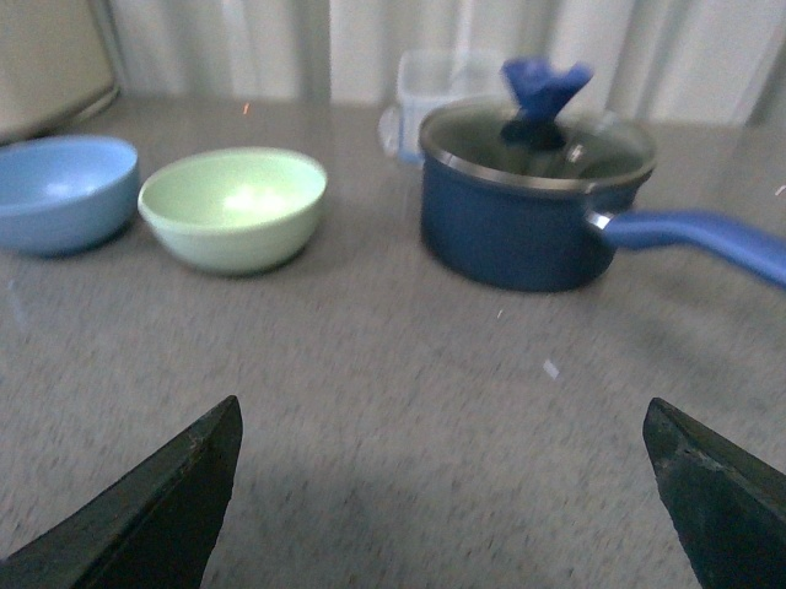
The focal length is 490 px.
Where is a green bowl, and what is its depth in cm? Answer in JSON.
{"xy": [230, 211], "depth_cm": 41.7}
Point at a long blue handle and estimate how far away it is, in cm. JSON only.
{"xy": [727, 238], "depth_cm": 24.1}
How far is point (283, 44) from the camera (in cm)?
68.0
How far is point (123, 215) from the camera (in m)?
0.391
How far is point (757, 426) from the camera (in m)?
0.266
